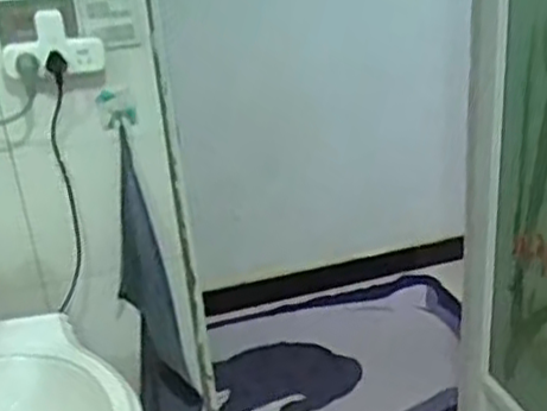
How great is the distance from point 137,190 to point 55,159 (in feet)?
0.437

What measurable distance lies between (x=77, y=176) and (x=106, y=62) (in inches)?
7.49

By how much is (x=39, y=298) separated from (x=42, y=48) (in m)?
0.434

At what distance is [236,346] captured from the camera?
97.35 inches

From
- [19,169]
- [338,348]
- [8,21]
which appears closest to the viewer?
[8,21]

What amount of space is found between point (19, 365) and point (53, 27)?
1.564 feet

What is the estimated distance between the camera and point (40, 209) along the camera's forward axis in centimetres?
137.1

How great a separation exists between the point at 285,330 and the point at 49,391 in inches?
54.92

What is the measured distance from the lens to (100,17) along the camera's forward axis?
49.25 inches

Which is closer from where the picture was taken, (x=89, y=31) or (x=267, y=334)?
(x=89, y=31)

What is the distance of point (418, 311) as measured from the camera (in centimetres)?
250.1

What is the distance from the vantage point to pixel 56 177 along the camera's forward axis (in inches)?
53.14

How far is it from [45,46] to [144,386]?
0.638 metres

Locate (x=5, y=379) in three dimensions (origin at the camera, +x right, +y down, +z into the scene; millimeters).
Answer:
(-346, 226, 1110)

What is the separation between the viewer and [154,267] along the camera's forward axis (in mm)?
1428

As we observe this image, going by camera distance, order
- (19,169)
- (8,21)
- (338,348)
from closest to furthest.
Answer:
(8,21)
(19,169)
(338,348)

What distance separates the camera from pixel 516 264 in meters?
1.584

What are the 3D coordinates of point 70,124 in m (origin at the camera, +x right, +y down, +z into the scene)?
(-0.307, -0.123, 1.304)

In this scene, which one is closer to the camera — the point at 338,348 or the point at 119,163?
the point at 119,163

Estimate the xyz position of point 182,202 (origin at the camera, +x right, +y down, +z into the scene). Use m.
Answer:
(-0.154, -0.005, 1.438)

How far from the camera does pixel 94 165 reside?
4.400ft

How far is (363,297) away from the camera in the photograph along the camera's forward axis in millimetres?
2592

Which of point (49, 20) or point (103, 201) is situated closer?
point (49, 20)
